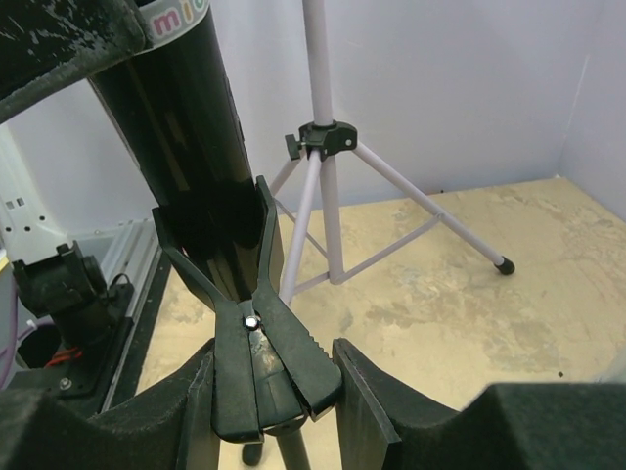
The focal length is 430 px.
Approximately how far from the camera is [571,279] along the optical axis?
570 mm

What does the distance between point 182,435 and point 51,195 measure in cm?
84.0

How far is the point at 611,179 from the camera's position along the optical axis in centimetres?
68.6

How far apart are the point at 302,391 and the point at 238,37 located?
644 millimetres

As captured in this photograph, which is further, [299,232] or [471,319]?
[471,319]

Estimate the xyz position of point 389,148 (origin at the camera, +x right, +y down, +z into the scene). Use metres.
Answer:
(0.133, -0.152, 0.759)

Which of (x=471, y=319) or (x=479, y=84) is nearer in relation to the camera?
(x=471, y=319)

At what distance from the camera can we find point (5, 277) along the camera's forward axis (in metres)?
0.678

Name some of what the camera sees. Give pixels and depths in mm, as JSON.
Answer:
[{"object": "spring clip", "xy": [255, 338], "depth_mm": 118}]

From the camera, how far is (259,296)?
5.00 inches

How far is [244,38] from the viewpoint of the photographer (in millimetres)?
643

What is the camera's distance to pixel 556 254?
0.615 m

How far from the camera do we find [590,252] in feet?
2.013

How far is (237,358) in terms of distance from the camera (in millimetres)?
113

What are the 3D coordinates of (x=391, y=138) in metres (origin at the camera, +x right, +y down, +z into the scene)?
(0.135, -0.167, 0.750)

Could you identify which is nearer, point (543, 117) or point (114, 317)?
point (114, 317)

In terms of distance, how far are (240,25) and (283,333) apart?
0.626m

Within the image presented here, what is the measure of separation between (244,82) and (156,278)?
0.342 meters
